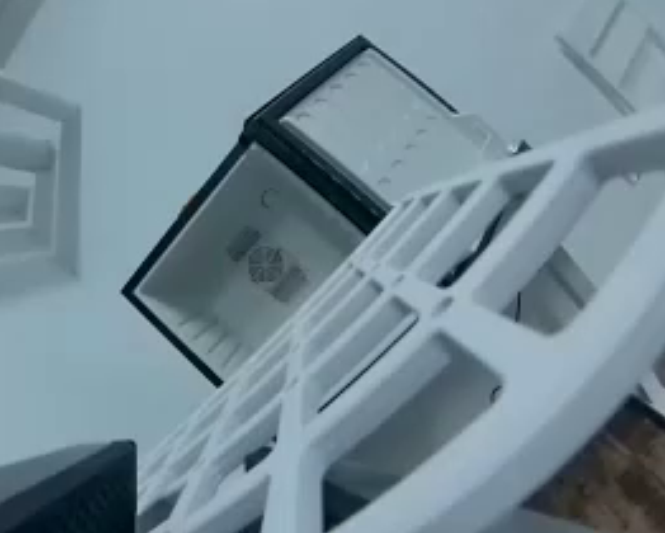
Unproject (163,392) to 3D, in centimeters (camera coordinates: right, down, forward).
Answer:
(-54.9, 43.9, 117.3)

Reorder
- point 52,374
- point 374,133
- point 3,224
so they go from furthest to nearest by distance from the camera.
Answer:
point 3,224 > point 52,374 > point 374,133

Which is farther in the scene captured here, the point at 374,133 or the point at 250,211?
the point at 250,211

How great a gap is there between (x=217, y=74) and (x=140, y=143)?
35.2cm

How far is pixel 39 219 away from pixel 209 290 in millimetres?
946

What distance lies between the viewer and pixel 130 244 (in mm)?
1197

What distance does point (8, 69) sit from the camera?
1.130 metres

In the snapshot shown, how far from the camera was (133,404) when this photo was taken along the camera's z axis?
1028 millimetres

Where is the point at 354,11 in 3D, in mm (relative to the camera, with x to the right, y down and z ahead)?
(112, -783, 1107)

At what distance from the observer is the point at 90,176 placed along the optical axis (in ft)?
3.856

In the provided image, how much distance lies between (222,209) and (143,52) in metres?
0.840

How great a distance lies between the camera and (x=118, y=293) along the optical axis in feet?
3.994

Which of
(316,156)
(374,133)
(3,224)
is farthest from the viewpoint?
(3,224)

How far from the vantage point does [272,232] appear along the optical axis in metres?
0.875

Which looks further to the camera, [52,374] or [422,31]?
[422,31]

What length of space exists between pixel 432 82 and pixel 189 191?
0.826m

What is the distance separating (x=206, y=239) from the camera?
80.6 centimetres

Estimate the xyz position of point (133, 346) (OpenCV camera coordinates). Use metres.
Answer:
(-0.701, 0.300, 1.231)

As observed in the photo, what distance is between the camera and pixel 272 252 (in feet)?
2.889

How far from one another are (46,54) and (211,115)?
0.820 meters

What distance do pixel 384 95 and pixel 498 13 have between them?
69.1 centimetres

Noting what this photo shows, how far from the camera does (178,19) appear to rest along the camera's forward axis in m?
1.108

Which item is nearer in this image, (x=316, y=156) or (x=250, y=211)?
(x=316, y=156)
